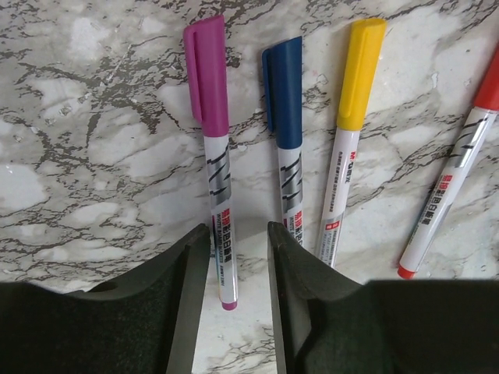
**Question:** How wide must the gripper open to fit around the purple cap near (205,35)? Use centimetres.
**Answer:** 1.4 cm

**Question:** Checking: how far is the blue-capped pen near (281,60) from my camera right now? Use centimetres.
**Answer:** 11.0 cm

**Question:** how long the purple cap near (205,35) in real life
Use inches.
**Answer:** 1.6 in

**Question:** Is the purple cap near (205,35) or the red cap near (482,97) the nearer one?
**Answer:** the purple cap

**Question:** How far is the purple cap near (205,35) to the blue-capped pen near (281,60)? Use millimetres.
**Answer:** 28 mm

